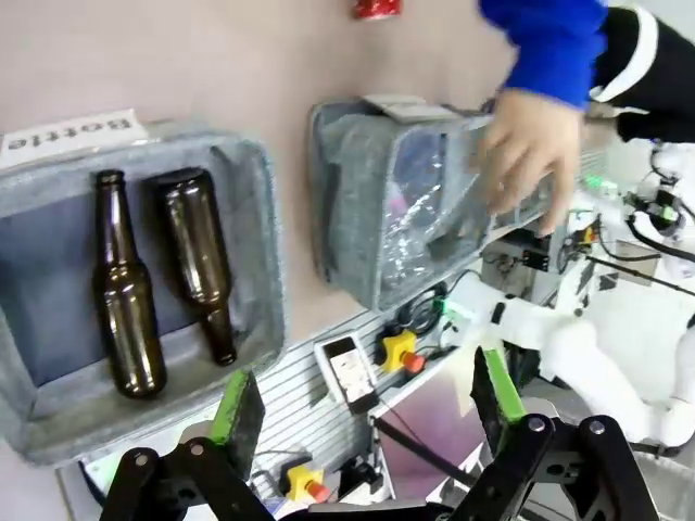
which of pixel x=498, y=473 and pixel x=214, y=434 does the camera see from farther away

The more distant is pixel x=214, y=434.

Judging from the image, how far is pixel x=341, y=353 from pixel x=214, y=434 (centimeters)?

Estimated: 65.0 centimetres.

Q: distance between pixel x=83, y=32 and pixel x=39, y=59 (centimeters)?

It's about 4.1 centimetres.

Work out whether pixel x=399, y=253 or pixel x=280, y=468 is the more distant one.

Pixel x=280, y=468 is the more distant one.

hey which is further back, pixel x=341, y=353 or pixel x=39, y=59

Pixel x=341, y=353 is farther.

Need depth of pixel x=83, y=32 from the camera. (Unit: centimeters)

Pixel x=83, y=32 sits about 22.0 centimetres away.

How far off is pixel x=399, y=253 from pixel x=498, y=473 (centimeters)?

Straight line: 49.2 centimetres.

